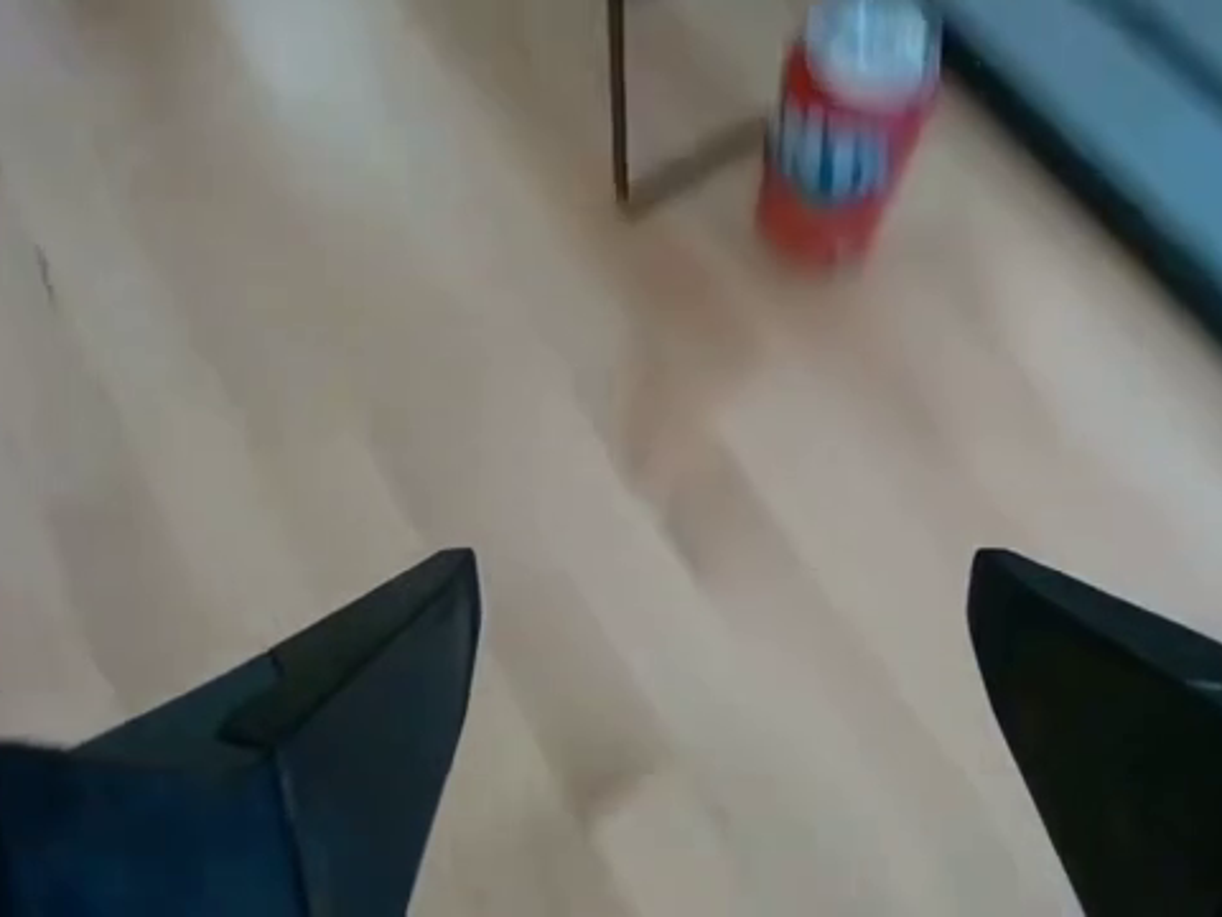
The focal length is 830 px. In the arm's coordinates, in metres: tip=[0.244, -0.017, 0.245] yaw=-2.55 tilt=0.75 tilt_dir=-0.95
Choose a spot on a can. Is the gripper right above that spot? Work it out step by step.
Can: at (861, 80)
Spot straight below the gripper: (695, 739)
Offset right in the image ~ 0.067 m
Offset up in the image ~ 0.236 m
Image right, in the arm's axes = (cos(yaw), sin(yaw)) = (cos(-2.55), sin(-2.55)) = (-0.830, -0.558)
Image up, in the arm's axes = (-sin(yaw), cos(yaw)) = (0.558, -0.830)
Move = offset right * image right + offset up * image up = 0.067 * (-0.830, -0.558) + 0.236 * (0.558, -0.830) = (0.076, -0.233) m
Goal = tip + move = (0.244, -0.017) + (0.076, -0.233) = (0.320, -0.250) m
Length of the move = sqrt(0.076**2 + (-0.233)**2) = 0.245 m
Lined up (within 0.02 m)? 0.245 >= 0.02, so no
